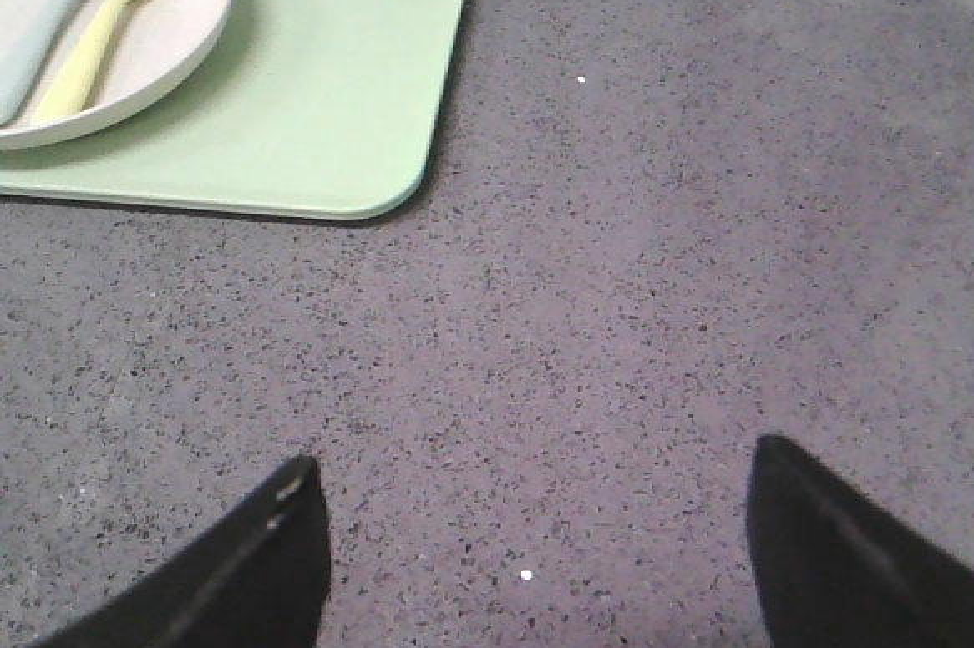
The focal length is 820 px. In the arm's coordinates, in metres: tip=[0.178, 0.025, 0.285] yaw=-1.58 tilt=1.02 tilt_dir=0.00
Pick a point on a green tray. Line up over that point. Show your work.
Green tray: at (306, 117)
Where the gripper would land: below the image
Offset right in the image ≈ -0.123 m
Offset up in the image ≈ 0.279 m
Image right, in the arm's axes = (cos(yaw), sin(yaw)) = (cos(-1.58), sin(-1.58)) = (-0.009, -1.000)
Image up, in the arm's axes = (-sin(yaw), cos(yaw)) = (1.000, -0.009)
Move = offset right · image right + offset up · image up = -0.123 · (-0.009, -1.000) + 0.279 · (1.000, -0.009) = (0.280, 0.120) m
Target = tip + move = (0.178, 0.025) + (0.280, 0.120) = (0.458, 0.145) m
Length of the move = √(0.280² + 0.120²) = 0.305 m
Already lined up (within 0.02 m)? 0.305 ≥ 0.02, so no
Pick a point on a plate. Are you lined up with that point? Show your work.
Plate: at (172, 27)
Where the gripper would land: below the image
Offset right in the image ≈ -0.206 m
Offset up in the image ≈ 0.350 m
Image right, in the arm's axes = (cos(yaw), sin(yaw)) = (cos(-1.58), sin(-1.58)) = (-0.009, -1.000)
Image up, in the arm's axes = (-sin(yaw), cos(yaw)) = (1.000, -0.009)
Move = offset right · image right + offset up · image up = -0.206 · (-0.009, -1.000) + 0.350 · (1.000, -0.009) = (0.352, 0.203) m
Target = tip + move = (0.178, 0.025) + (0.352, 0.203) = (0.530, 0.228) m
Length of the move = √(0.352² + 0.203²) = 0.406 m
Lined up (within 0.02 m)? 0.406 ≥ 0.02, so no
